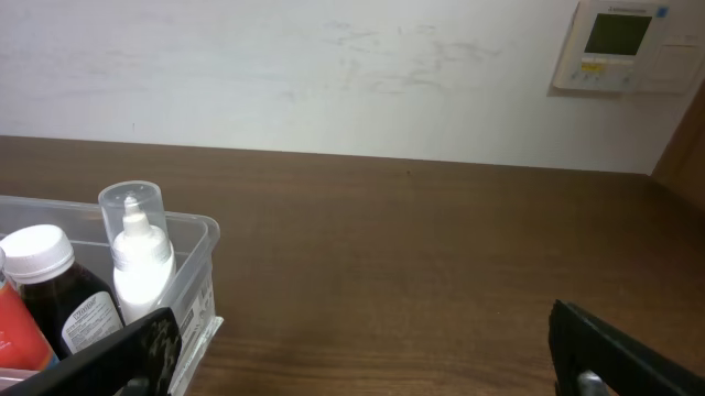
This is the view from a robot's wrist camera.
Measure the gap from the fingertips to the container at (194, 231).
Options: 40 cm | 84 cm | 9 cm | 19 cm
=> 19 cm
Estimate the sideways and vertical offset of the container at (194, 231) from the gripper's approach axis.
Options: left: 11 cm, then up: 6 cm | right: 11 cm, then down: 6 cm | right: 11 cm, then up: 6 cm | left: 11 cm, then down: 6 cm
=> left: 11 cm, then down: 6 cm
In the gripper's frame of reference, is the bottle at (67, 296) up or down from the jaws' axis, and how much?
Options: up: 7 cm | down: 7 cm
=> down: 7 cm
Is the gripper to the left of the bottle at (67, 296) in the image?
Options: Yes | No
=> No
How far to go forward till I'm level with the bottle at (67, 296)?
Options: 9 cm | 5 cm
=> 9 cm
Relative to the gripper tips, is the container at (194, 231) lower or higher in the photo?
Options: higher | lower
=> higher
